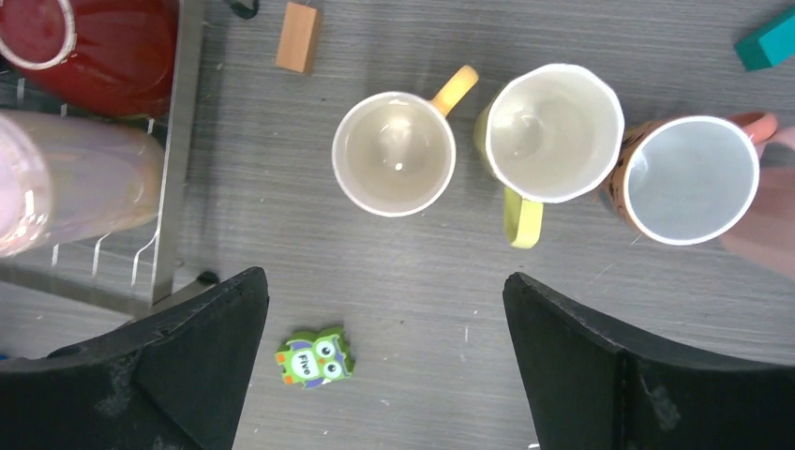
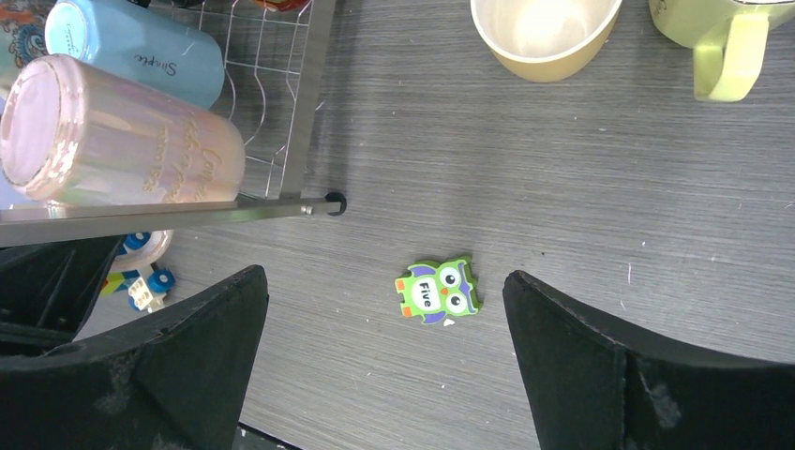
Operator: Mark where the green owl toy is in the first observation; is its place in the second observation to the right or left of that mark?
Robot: Right.
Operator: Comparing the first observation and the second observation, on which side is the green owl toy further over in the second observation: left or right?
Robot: Right.
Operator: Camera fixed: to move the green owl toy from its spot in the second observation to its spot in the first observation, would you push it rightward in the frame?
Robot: No.
